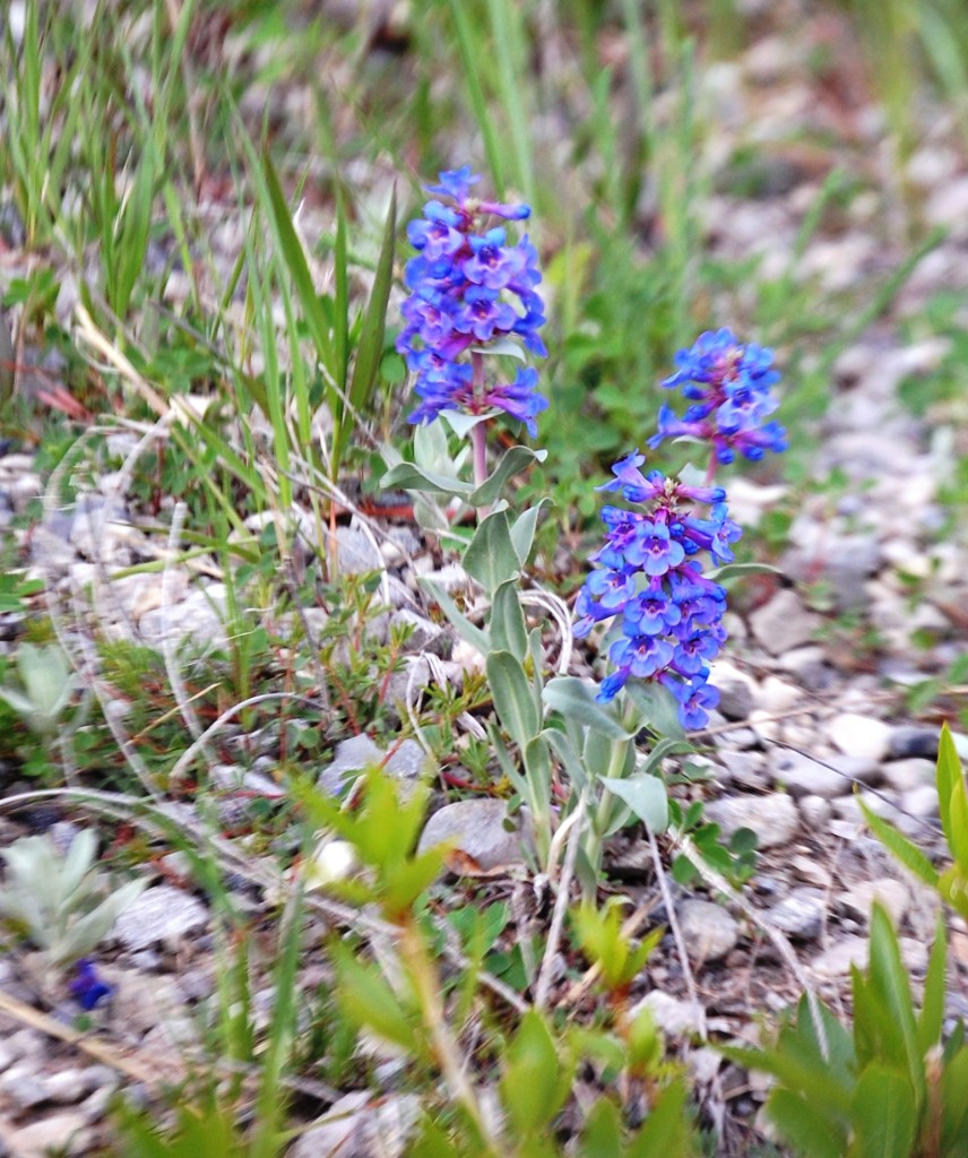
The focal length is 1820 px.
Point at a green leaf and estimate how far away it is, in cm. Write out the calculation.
Location: (371, 334)
Edges: (338, 461), (394, 188)
Size in pixels = sqrt((394 - 338)^2 + (461 - 188)^2) = 279 px
Physical size ≈ 8.0 cm
Depth = focal length * physical size / size in pixels = 1820 * 8.0 / 279 = 52.2 cm
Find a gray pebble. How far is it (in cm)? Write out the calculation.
Location: (477, 831)
Edges: (428, 821), (524, 843)
Size in pixels = sqrt((524 - 428)^2 + (843 - 821)^2) = 98 px
Physical size ≈ 2.6 cm
Depth = focal length * physical size / size in pixels = 1820 * 2.6 / 98 = 48.3 cm
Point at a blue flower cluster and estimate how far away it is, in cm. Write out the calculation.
Location: (660, 586)
Edges: (644, 456), (683, 725)
Size in pixels = sqrt((683 - 644)^2 + (725 - 456)^2) = 272 px
Physical size ≈ 6.2 cm
Depth = focal length * physical size / size in pixels = 1820 * 6.2 / 272 = 41.5 cm
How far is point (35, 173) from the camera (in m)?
0.56
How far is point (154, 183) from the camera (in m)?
0.56
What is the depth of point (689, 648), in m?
0.42
